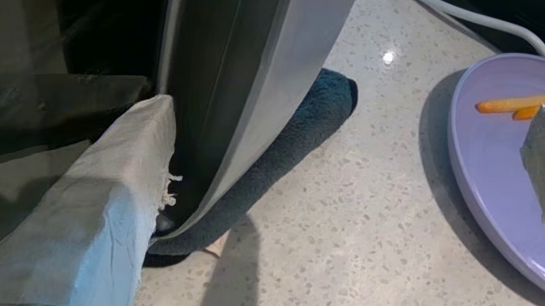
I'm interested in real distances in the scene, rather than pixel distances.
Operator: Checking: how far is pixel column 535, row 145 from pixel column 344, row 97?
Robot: Close to 180 mm.
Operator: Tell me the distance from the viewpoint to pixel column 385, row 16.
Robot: Somewhere near 383 mm.
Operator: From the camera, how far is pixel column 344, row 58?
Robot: It's about 344 mm away.
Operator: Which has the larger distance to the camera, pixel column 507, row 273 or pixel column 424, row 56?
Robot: I'd go with pixel column 424, row 56.
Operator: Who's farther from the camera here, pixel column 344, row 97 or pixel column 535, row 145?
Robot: Pixel column 344, row 97 is further away.
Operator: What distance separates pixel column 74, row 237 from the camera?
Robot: 84 mm, roughly.
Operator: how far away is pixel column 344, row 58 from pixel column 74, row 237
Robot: Around 283 mm.
